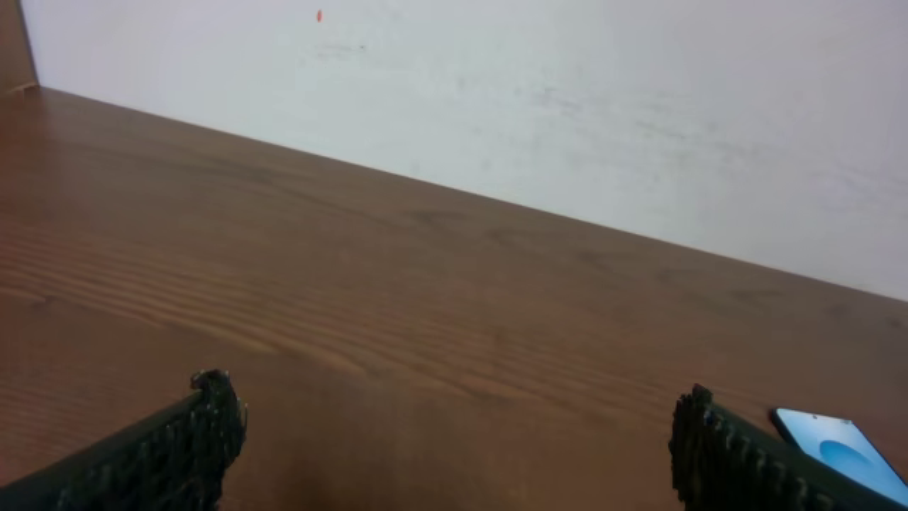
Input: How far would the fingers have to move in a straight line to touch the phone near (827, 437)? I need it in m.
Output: around 0.408 m
